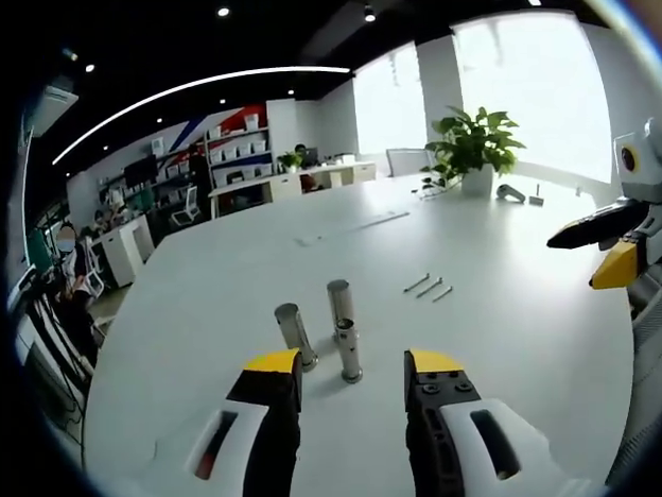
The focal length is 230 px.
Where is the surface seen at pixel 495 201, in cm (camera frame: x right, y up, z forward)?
(57.6, 17.1, 62.4)

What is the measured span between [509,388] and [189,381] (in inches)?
11.69

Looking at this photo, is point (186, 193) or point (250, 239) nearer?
point (250, 239)

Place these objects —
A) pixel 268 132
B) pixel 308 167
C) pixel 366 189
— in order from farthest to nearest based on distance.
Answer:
pixel 268 132 → pixel 308 167 → pixel 366 189

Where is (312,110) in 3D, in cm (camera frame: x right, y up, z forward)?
(-54.5, 360.5, 511.6)

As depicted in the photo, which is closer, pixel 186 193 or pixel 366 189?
pixel 366 189

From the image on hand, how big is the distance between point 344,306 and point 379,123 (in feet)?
13.646

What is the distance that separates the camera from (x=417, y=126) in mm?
2836

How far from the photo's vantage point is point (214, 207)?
2900 millimetres

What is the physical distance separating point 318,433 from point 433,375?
108 mm

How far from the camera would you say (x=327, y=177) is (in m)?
3.661

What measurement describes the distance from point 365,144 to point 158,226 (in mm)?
4413

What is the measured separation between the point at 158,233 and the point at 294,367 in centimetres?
471.5

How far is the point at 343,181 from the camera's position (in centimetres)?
354.7

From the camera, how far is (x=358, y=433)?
0.387 feet

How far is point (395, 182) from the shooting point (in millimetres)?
1098

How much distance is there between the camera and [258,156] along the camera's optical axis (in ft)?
15.423

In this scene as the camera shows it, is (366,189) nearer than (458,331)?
No

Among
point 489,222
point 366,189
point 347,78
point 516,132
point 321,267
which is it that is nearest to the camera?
point 321,267

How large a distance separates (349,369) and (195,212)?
176.37 inches

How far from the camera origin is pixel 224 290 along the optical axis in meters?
0.327

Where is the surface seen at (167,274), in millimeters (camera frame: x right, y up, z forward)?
(-381, -57, 416)

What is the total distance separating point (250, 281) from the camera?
13.52 inches
